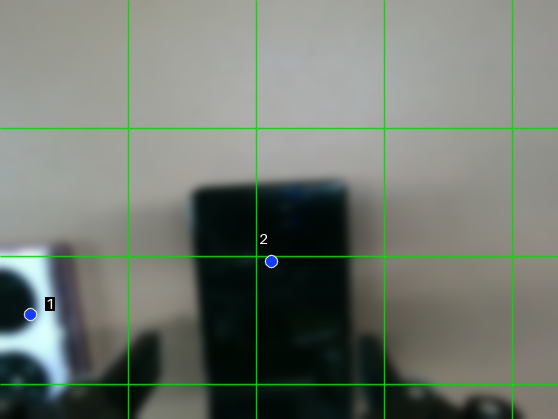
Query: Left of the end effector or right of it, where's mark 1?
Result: left
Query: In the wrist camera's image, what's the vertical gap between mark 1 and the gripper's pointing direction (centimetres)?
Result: up by 1.6 centimetres
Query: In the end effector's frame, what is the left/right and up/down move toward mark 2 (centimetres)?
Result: right by 0.6 centimetres / up by 4.2 centimetres
